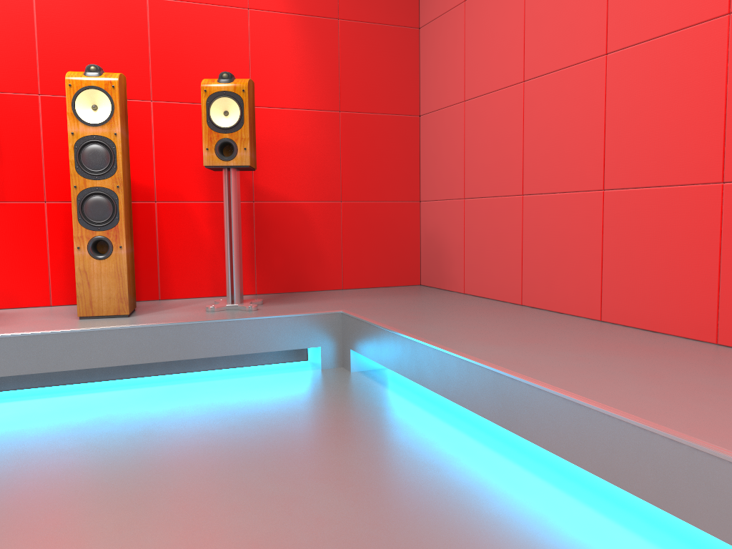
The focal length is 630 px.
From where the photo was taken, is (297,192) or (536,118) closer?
(536,118)

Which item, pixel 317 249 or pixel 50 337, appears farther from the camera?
pixel 317 249

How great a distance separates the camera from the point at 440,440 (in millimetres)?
1870

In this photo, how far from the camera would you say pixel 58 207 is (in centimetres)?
303

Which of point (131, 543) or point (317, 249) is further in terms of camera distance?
point (317, 249)

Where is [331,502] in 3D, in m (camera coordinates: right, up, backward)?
(-0.08, -0.53, -1.47)

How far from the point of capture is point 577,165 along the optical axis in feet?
8.26

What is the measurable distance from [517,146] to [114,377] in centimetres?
202

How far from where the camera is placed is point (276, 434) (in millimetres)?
1938

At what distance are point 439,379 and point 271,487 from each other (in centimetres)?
66

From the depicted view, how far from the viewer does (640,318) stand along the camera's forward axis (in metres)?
2.25

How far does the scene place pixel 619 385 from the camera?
59.8 inches

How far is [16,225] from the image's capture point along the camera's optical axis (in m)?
2.97

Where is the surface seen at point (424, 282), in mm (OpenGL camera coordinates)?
(347, -45, -3771)

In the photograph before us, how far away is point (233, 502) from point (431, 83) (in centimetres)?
273

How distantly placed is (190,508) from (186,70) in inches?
94.9

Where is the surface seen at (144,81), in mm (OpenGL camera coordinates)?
(-1095, 953, -3137)

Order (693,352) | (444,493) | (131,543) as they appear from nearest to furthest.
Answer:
(131,543) → (444,493) → (693,352)

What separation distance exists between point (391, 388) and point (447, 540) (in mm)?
1161

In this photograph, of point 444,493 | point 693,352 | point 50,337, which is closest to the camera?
point 444,493

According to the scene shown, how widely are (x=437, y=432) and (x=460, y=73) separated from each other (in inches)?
80.9

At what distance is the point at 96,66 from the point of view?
259 centimetres

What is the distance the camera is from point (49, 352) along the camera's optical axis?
235 centimetres
